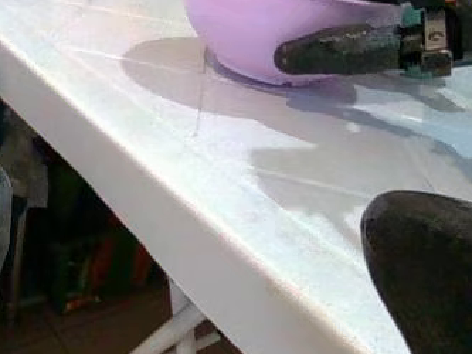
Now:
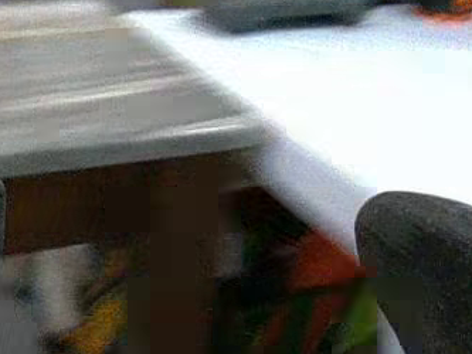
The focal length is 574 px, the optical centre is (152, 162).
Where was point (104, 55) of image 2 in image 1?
out of view
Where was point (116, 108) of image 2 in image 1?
out of view
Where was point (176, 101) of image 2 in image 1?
out of view
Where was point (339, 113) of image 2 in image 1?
[64, 25]
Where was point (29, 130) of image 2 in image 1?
out of view
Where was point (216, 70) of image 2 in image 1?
out of view
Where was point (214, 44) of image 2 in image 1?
out of view
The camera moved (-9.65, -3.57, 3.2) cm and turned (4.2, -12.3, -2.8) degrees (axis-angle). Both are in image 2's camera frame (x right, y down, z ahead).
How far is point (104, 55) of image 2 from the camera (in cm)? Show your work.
Match in image 1: out of view, so can't triangulate
Depth: about 48.5 cm
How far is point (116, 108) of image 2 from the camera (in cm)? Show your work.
Match in image 1: out of view, so can't triangulate
Depth: about 38.3 cm
